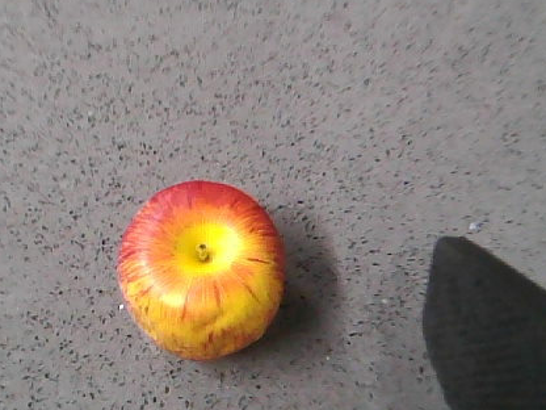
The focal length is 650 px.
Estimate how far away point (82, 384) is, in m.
0.300
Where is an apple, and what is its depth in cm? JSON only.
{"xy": [202, 270], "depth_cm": 26.1}
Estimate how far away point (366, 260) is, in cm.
32.4
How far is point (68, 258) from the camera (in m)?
0.330
